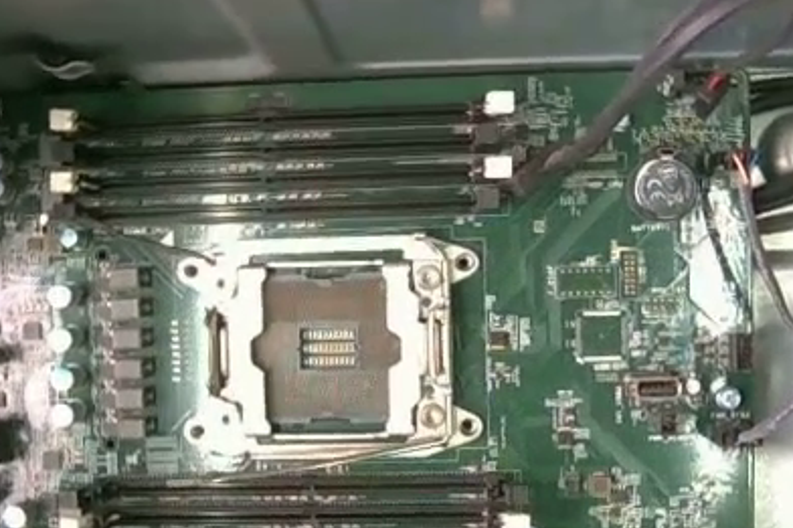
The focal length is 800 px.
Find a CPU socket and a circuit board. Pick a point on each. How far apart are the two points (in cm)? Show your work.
CPU socket: pixel (326, 367), depth: about 27.6 cm
Circuit board: pixel (597, 407), depth: about 27.4 cm
Difference across the image: about 9.4 cm
Depth difference = 27.6 - 27.4 = 0.2 cm
Distance = sqrt(difference across the image^2 + depth difference^2) = sqrt(9.4^2 + 0.2^2) = 9.4 cm
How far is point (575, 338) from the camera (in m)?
0.27
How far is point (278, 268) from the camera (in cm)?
27.6
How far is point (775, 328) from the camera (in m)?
0.27
